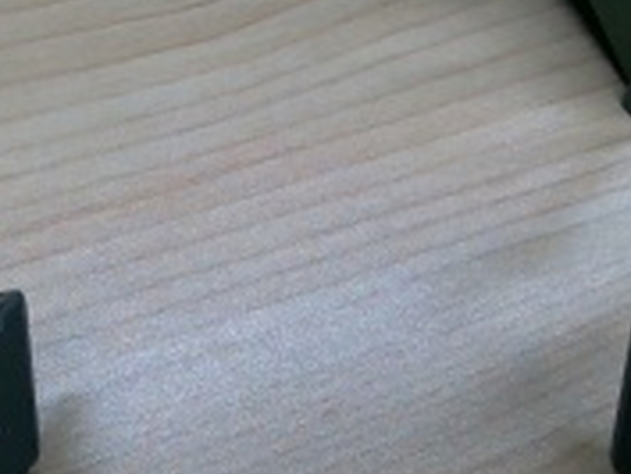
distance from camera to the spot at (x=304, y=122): 14 centimeters
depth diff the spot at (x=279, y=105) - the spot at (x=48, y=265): 2 centimeters
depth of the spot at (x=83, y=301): 11 centimeters
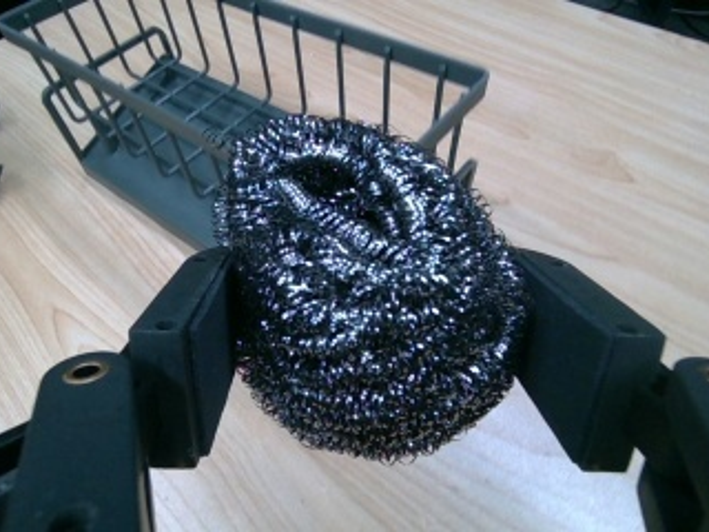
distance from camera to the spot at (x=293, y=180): 9 centimeters
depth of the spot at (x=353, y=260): 8 centimeters
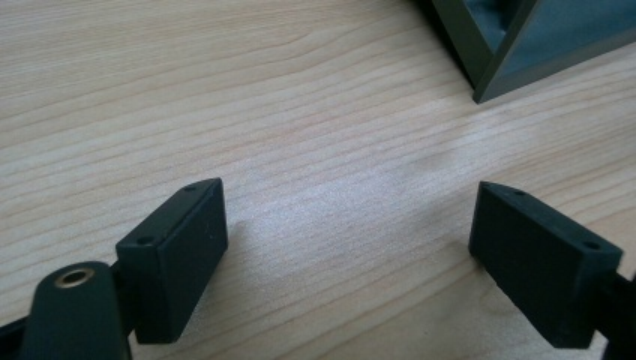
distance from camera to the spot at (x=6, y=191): 11 centimeters
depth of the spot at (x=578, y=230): 6 centimeters
